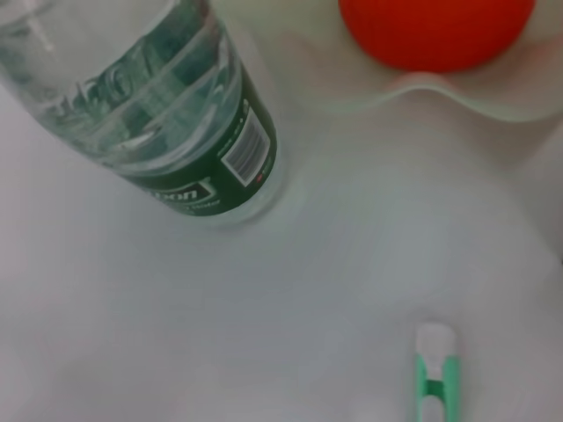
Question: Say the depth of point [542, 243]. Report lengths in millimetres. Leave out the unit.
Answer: 215

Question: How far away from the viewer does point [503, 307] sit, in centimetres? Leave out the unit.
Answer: 21.1

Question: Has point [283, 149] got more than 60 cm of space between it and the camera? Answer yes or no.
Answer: no

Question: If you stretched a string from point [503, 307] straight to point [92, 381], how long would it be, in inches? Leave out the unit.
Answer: 6.9

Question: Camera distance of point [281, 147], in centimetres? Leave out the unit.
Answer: 22.7

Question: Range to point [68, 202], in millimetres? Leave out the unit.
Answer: 258

